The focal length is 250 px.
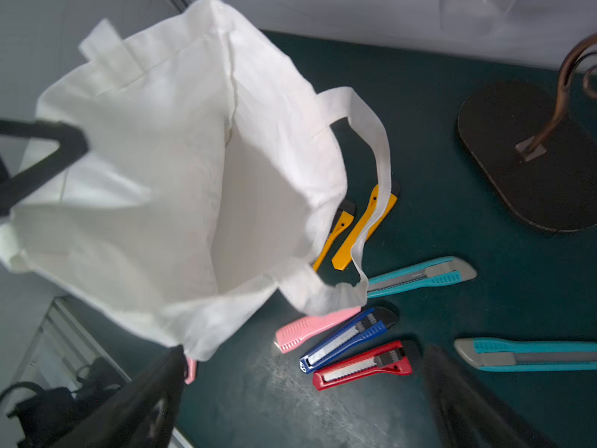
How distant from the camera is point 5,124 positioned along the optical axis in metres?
0.15

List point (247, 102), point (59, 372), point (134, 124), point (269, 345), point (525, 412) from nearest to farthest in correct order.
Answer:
point (134, 124) < point (247, 102) < point (525, 412) < point (269, 345) < point (59, 372)

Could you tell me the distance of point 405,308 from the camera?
0.36 meters

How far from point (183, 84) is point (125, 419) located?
231 millimetres

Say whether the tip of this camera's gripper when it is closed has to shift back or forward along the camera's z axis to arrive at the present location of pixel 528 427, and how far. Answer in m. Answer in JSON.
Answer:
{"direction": "back", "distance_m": 0.037}

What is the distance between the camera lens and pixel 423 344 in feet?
1.13

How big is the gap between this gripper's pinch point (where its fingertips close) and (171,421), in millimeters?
49

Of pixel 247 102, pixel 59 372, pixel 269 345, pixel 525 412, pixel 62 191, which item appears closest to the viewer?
pixel 62 191

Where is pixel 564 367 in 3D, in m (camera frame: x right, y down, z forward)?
(0.306, 0.154, 0.293)

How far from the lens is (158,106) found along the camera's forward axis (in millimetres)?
215

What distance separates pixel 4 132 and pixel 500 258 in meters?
0.50

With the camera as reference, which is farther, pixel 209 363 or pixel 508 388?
pixel 209 363

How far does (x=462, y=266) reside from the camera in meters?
0.34

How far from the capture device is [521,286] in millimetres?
324

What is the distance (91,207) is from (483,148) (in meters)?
0.46

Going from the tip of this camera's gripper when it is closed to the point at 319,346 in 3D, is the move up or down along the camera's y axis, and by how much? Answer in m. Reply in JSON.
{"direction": "down", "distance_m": 0.120}

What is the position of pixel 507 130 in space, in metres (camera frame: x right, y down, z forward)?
(0.293, -0.122, 0.353)

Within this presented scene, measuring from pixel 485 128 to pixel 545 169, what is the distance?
8.8 cm

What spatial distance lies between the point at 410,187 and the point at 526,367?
0.25m

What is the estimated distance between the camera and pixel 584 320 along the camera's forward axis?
0.30 meters

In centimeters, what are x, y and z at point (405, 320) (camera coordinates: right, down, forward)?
(15.1, 12.7, 35.6)

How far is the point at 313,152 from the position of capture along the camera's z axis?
220mm

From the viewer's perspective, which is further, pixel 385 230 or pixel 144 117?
pixel 385 230

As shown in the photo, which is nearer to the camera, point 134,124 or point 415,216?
point 134,124

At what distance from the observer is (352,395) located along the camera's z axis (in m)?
0.36

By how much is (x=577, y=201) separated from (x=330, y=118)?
33.9cm

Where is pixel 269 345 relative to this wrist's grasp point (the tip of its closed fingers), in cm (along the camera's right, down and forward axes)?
(-4.7, 13.3, 31.2)
